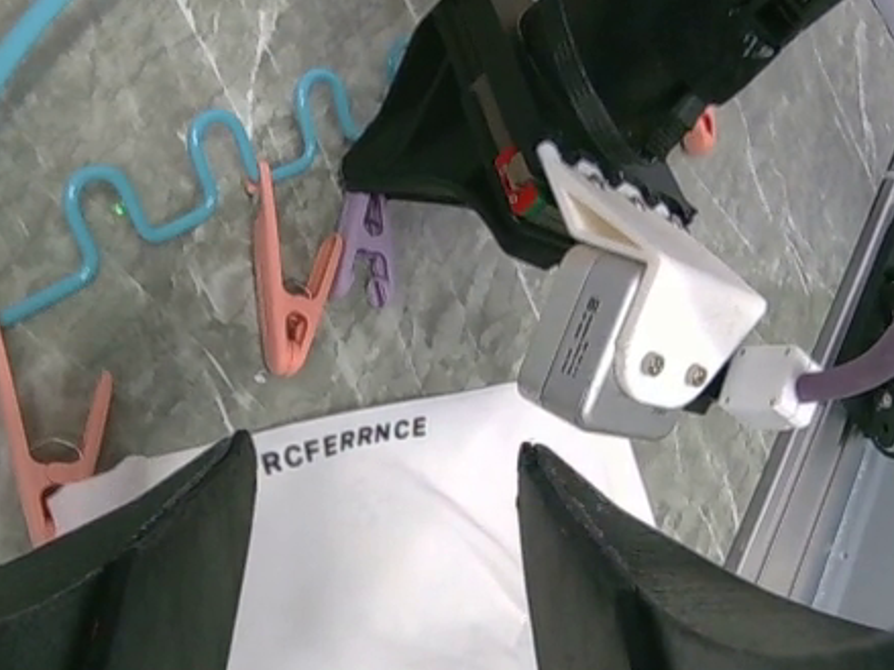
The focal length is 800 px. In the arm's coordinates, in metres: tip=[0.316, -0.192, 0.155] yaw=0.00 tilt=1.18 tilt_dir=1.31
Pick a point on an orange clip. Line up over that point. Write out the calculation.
Orange clip: pixel (41, 479)
Where the gripper would land: (169, 492)
Error right in the picture ≈ -0.041 m
Error up in the picture ≈ 0.001 m
Picture right, in the arm's axes = (cos(yaw), sin(yaw)) = (cos(0.00), sin(0.00)) = (1.000, 0.000)
Picture up, in the arm's axes = (-sin(yaw), cos(yaw)) = (0.000, 1.000)
Move = error right × picture right + error up × picture up = -0.041 × (1.000, 0.000) + 0.001 × (0.000, 1.000) = (-0.041, 0.001) m
Target = tip + move = (0.316, -0.192) + (-0.041, 0.001) = (0.275, -0.191) m
Distance to move = √((-0.041)² + 0.001²) = 0.041 m
Lined up before moving (within 0.02 m)? 0.041 ≥ 0.02, so no
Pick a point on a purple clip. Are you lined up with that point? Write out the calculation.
Purple clip: pixel (363, 225)
Where the gripper would land: (169, 492)
Error right in the picture ≈ 0.065 m
Error up in the picture ≈ 0.108 m
Picture right, in the arm's axes = (cos(yaw), sin(yaw)) = (cos(0.00), sin(0.00)) = (1.000, 0.000)
Picture up, in the arm's axes = (-sin(yaw), cos(yaw)) = (0.000, 1.000)
Move = error right × picture right + error up × picture up = 0.065 × (1.000, 0.000) + 0.108 × (0.000, 1.000) = (0.065, 0.108) m
Target = tip + move = (0.316, -0.192) + (0.065, 0.108) = (0.381, -0.084) m
Distance to move = √(0.065² + 0.108²) = 0.126 m
Lined up (within 0.02 m)? 0.126 ≥ 0.02, so no
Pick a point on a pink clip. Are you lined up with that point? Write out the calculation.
Pink clip: pixel (290, 316)
Where the gripper would land: (169, 492)
Error right in the picture ≈ 0.036 m
Error up in the picture ≈ 0.065 m
Picture right, in the arm's axes = (cos(yaw), sin(yaw)) = (cos(0.00), sin(0.00)) = (1.000, 0.000)
Picture up, in the arm's axes = (-sin(yaw), cos(yaw)) = (0.000, 1.000)
Move = error right × picture right + error up × picture up = 0.036 × (1.000, 0.000) + 0.065 × (0.000, 1.000) = (0.036, 0.065) m
Target = tip + move = (0.316, -0.192) + (0.036, 0.065) = (0.352, -0.127) m
Distance to move = √(0.036² + 0.065²) = 0.074 m
Lined up (within 0.02 m)? 0.074 ≥ 0.02, so no
